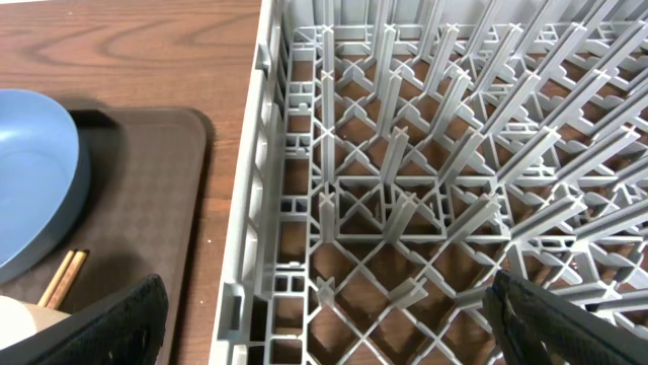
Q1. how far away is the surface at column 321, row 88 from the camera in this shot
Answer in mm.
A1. 346 mm

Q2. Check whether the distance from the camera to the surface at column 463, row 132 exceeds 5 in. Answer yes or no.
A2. yes

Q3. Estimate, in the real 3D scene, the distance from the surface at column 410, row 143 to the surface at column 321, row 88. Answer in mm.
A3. 108 mm

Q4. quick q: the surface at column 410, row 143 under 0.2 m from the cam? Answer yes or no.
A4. no

